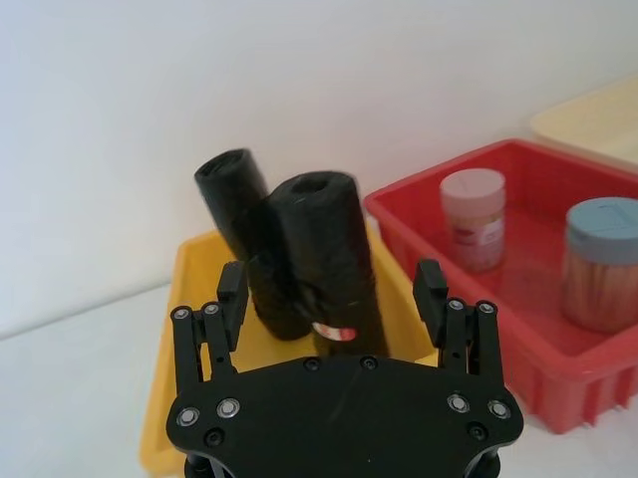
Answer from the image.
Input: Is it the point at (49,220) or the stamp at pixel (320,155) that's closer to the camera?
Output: Not in this picture.
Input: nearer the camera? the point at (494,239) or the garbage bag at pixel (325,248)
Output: garbage bag at pixel (325,248)
